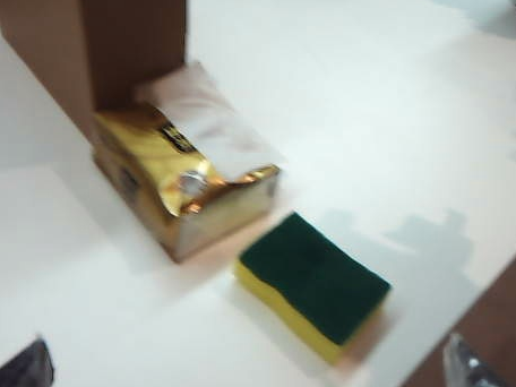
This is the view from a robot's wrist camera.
How far back from the lens is the tissue box at [171, 186]?
1. 771 millimeters
2. 387 millimeters
3. 546 millimeters
4. 274 millimeters
2
If I'm looking through this camera, how far away is the sponge at [325, 294]?
1. 207 millimeters
2. 1254 millimeters
3. 688 millimeters
4. 378 millimeters
4
How far does the sponge at [325, 294] sit to either side of the jaws?
1. 27 millimeters to the right
2. 27 millimeters to the left
1
